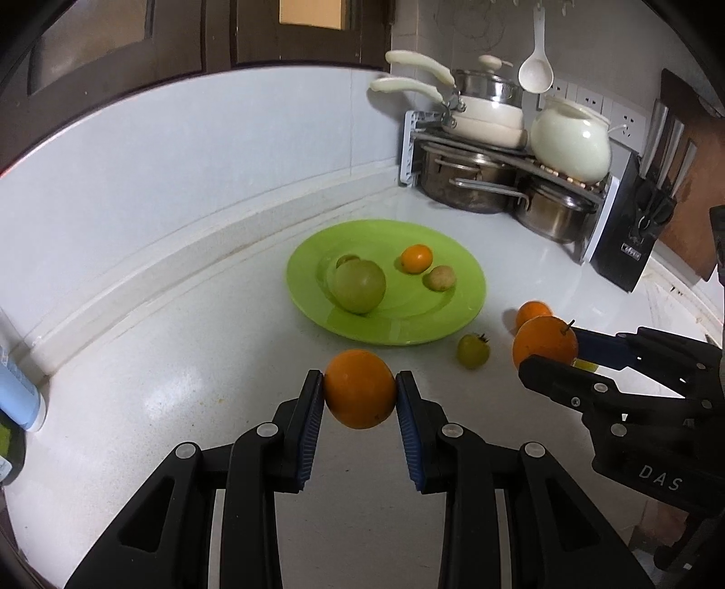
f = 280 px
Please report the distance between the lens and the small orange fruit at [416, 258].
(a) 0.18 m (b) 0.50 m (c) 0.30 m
c
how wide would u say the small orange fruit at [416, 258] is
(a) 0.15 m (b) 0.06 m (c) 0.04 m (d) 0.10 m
c
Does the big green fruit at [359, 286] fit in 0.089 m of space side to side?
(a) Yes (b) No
a
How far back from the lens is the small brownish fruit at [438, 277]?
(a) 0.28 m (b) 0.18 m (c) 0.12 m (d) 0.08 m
a
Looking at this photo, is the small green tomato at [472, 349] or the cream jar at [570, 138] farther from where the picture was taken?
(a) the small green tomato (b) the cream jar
b
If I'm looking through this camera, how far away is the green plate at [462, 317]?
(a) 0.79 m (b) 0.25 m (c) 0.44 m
b
